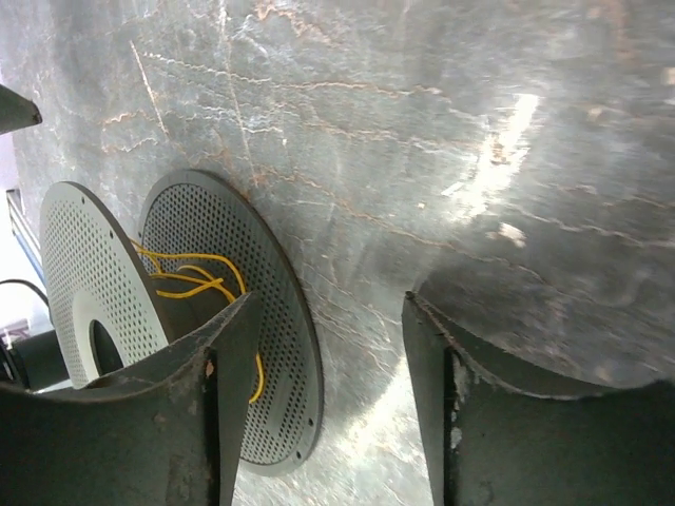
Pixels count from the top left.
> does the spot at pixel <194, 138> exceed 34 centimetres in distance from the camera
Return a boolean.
false
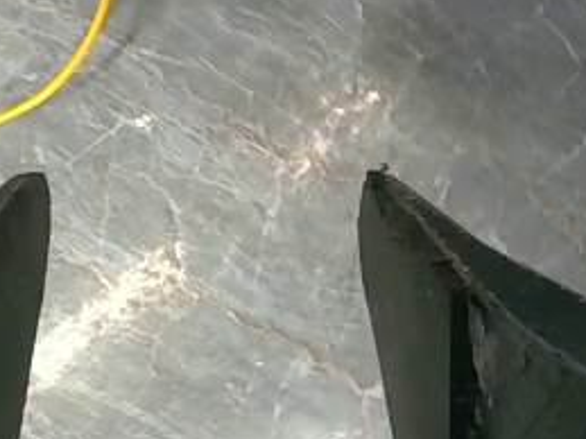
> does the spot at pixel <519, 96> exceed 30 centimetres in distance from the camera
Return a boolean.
false
